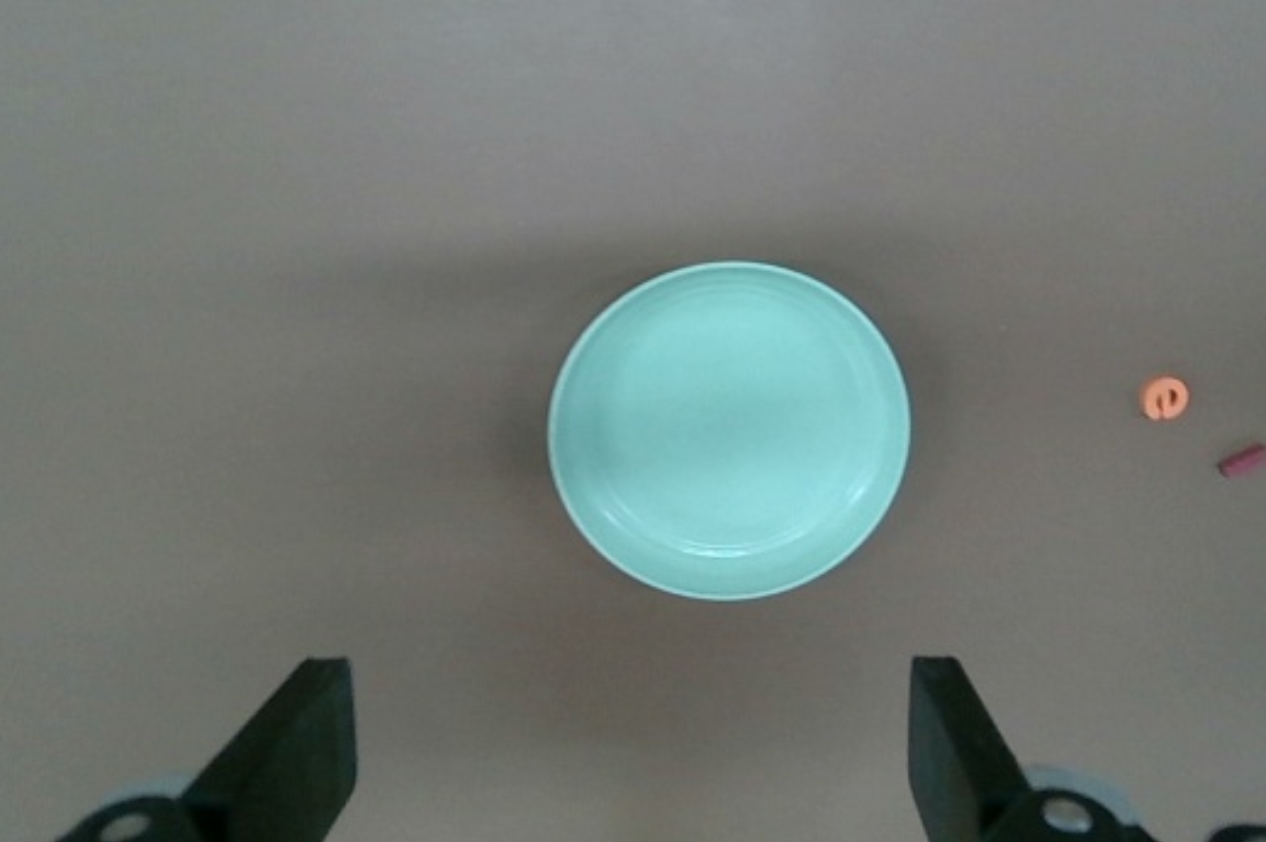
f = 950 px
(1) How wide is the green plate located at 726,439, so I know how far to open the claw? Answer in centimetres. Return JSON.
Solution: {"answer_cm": 19.7}
